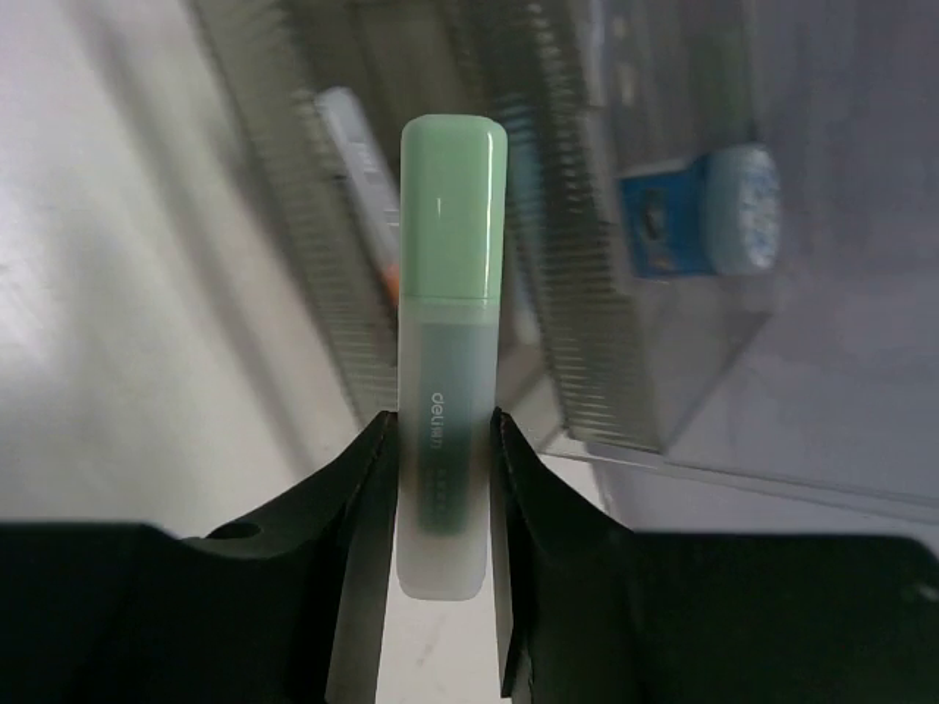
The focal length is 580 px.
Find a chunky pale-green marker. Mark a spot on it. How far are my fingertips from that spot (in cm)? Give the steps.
Where the fingertips would meet: at (445, 424), depth ≈ 14.9 cm
Chunky pale-green marker: at (451, 153), depth ≈ 12.0 cm
Ahead = object depth - fingertip depth = 12.0 - 14.9 = -2.9 cm
Right of the fingertips ≈ 0.2 cm
Down from the fingertips ≈ -6.0 cm
Total distance = √(ahead² + right² + down²) = √((-2.9)² + 0.2² + (-6.0)²) = 6.7 cm
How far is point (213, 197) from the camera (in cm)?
26.1
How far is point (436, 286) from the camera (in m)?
0.124
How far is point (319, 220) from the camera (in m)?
0.208
